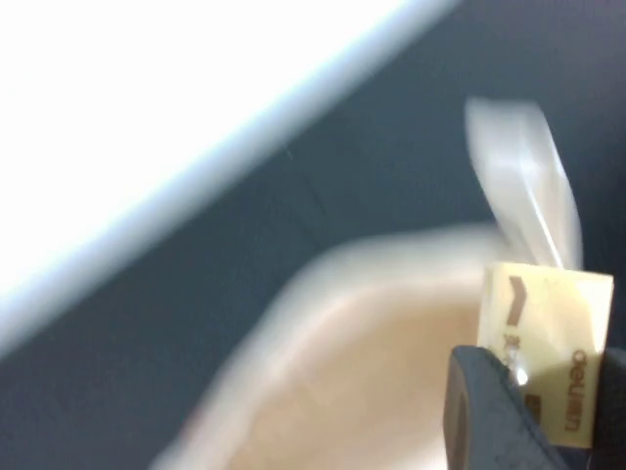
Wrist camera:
<question>how far away is the spot at (598,424) from the camera in this shot</question>
<answer>10.2cm</answer>
<question>How far away from the viewer does the cream-white fabric pencil case @ (372,362) sit?</question>
<answer>35.3cm</answer>
<question>What's the camera depth reading for the spot at (497,52)?</question>
<answer>49.4cm</answer>
<question>Camera-wise, the cream-yellow rectangular eraser @ (550,360) or the spot at (151,365), which is closer?</question>
<answer>the cream-yellow rectangular eraser @ (550,360)</answer>
<question>Judging by depth only, is the spot at (438,61) nearer to the viewer than the spot at (131,59)?</question>
<answer>no</answer>
